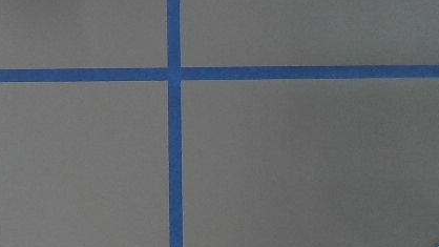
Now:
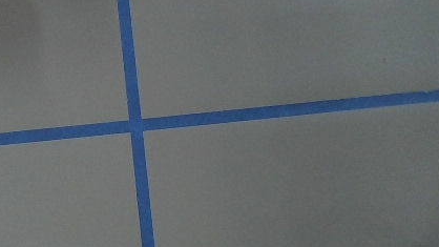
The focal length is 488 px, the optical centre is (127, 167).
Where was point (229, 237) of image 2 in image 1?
[259, 197]
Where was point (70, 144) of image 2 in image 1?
[104, 87]
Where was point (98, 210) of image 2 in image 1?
[127, 158]
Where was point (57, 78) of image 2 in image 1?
[96, 16]
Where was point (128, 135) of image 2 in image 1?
[165, 83]
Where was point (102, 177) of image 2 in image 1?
[134, 124]
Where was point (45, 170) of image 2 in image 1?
[76, 112]
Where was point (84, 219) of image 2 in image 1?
[112, 166]
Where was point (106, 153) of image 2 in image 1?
[141, 101]
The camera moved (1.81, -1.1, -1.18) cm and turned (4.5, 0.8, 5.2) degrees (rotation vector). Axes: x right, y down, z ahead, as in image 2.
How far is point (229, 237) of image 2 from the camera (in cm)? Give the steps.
Match in image 1: (259, 197)
Lens distortion: small
Without the rotation = (259, 197) rotated by (-4.5, -0.8, -5.2) degrees = (257, 224)
Shift in x = 257 - 229 = 28 px
Pixels from centre = 257 - 127 = 130 px
Depth = (focal length × move right - pixels from centre × move ahead) / shift = (488 × 1.81 - 130 × (-1.18)) / 28 = (883.28 - (-153.4)) / 28 = 1036.68 / 28 = 37.0 cm
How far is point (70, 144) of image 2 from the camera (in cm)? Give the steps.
Match in image 1: (104, 87)
Lens distortion: small
Without the rotation = (104, 87) rotated by (-4.5, -0.8, -5.2) degrees = (92, 129)
Shift in x = 92 - 70 = 22 px
Pixels from centre = 92 - 127 = -35 px
Depth = (focal length × move right - pixels from centre × move ahead) / shift = (488 × 1.81 - (-35) × (-1.18)) / 22 = (883.28 - 41.3) / 22 = 841.98 / 22 = 38.3 cm
